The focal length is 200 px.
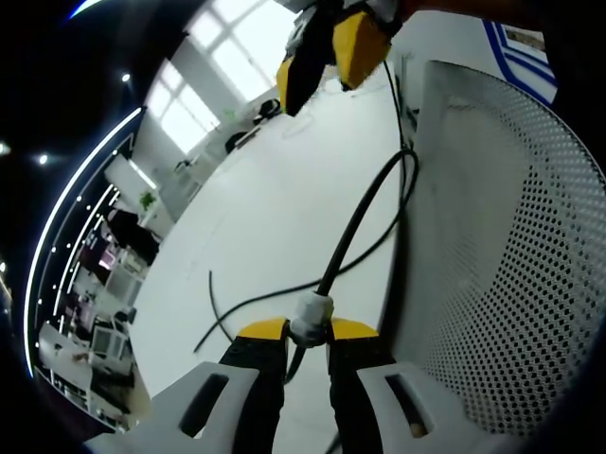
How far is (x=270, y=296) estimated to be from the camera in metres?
0.343

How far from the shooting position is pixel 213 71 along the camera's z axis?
6.624 feet

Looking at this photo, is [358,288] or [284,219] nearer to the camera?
[358,288]

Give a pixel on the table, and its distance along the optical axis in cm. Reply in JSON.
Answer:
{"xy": [257, 209], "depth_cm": 56.4}

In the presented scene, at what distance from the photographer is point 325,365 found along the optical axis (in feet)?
0.719

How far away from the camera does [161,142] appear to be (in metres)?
3.397

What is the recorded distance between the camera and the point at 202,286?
1.576 feet

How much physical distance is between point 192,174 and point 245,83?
1.685 meters

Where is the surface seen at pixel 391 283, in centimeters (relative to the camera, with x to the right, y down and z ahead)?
(11.8, 7.7, 24.8)

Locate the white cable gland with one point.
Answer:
[311,315]

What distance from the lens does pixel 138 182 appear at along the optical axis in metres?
3.798

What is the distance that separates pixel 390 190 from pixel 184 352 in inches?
23.58

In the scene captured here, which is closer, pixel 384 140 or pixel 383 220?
pixel 383 220

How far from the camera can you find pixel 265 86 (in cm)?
213.5

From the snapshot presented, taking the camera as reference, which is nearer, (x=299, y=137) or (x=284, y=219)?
(x=284, y=219)

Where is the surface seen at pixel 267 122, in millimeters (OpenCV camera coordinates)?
(-293, -814, 1384)

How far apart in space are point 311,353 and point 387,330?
11.0 centimetres

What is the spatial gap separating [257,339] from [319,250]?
0.277 meters

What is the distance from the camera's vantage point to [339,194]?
1.371 feet

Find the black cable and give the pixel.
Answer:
(355, 220)
